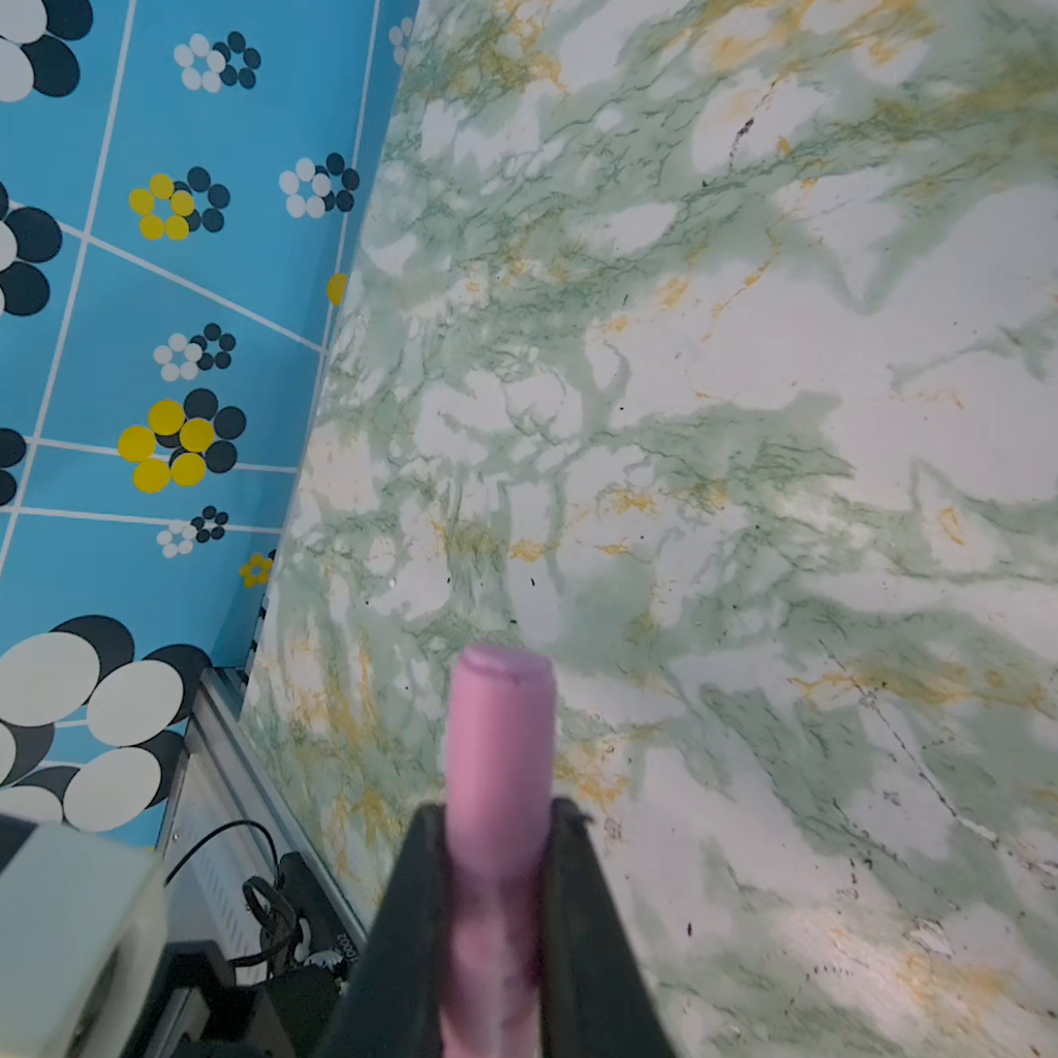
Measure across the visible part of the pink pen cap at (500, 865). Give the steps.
Physical size ≈ 1.0 cm
Opposite edges: (450, 863), (540, 867)
Size in pixels = √((540 - 450)² + (867 - 863)²) = 90 px
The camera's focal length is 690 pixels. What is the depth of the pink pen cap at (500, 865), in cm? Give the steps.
Distance from the camera = focal length · physical size / size in pixels = 690 · 1.0 / 90 = 7.7 cm
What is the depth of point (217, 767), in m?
0.59
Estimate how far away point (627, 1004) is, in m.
0.06
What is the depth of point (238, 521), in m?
0.63
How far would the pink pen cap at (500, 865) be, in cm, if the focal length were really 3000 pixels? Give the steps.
Distance from the camera = focal length · physical size / size in pixels = 3000 · 1.0 / 90 = 33.3 cm
